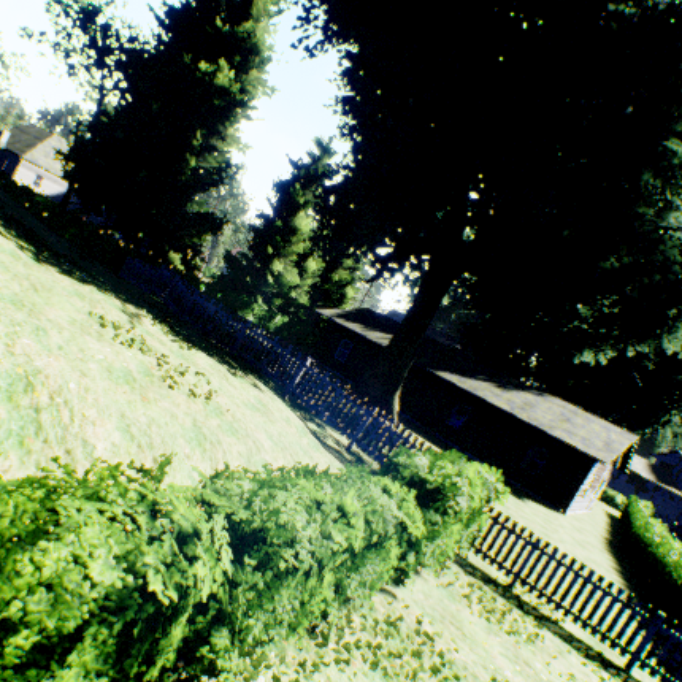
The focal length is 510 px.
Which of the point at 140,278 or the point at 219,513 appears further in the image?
the point at 140,278

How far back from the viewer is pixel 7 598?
86.5 inches

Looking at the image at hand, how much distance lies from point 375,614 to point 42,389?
18.5 feet

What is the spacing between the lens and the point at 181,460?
279 inches

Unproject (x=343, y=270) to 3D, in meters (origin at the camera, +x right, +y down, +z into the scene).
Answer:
(0.01, -7.10, 52.13)

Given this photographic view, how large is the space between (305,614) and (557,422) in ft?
92.6

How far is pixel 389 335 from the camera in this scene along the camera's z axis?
3820cm

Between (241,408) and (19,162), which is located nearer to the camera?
(241,408)

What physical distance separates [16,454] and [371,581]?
17.0 feet

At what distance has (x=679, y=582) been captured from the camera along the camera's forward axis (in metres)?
18.4

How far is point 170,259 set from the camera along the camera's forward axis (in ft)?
123

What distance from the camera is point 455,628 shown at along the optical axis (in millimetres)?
8523

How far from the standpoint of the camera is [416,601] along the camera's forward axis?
8678mm

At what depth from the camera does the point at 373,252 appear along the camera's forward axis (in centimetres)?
3429

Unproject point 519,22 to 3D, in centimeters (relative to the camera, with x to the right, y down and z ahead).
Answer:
(667, -1210, 2053)

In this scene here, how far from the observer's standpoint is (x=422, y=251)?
31.8m

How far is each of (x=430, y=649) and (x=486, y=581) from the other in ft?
15.6

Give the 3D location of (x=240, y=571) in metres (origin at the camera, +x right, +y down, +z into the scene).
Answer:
(-0.87, 1.97, 4.21)

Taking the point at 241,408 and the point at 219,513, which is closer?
the point at 219,513

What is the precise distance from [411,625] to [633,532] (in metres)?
24.4

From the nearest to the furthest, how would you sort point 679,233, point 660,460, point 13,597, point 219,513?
point 13,597
point 219,513
point 679,233
point 660,460

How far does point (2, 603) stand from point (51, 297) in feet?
23.6

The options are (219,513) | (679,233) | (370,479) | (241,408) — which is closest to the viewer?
(219,513)
